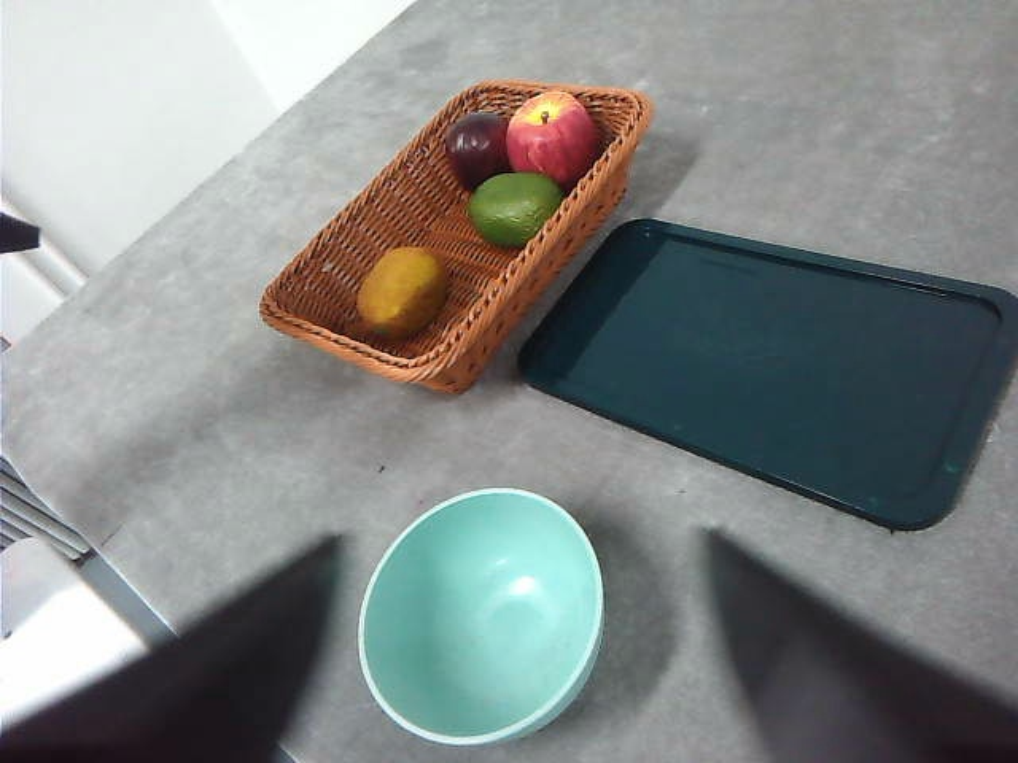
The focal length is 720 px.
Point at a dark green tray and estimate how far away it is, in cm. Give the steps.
Location: (780, 367)
Opposite edges: (583, 267), (988, 426)
Apparent size = √((988 - 583)² + (426 - 267)²) = 435 px
Actual size ≈ 27.0 cm
Distance = focal length × actual size / apparent size = 720 × 27.0 / 435 = 44.7 cm
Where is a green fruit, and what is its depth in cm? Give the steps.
Location: (512, 205)
Opposite edges: (481, 236), (541, 175)
Apparent size = √((541 - 481)² + (236 - 175)²) = 86 px
Actual size ≈ 6.2 cm
Distance = focal length × actual size / apparent size = 720 × 6.2 / 86 = 51.9 cm
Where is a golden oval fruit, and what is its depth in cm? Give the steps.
Location: (401, 290)
Opposite edges: (367, 327), (438, 256)
Apparent size = √((438 - 367)² + (327 - 256)²) = 100 px
Actual size ≈ 7.1 cm
Distance = focal length × actual size / apparent size = 720 × 7.1 / 100 = 51.1 cm
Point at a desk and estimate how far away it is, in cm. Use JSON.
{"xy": [764, 94], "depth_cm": 59.1}
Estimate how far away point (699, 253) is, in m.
0.50
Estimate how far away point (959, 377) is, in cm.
38.4
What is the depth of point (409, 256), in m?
0.51
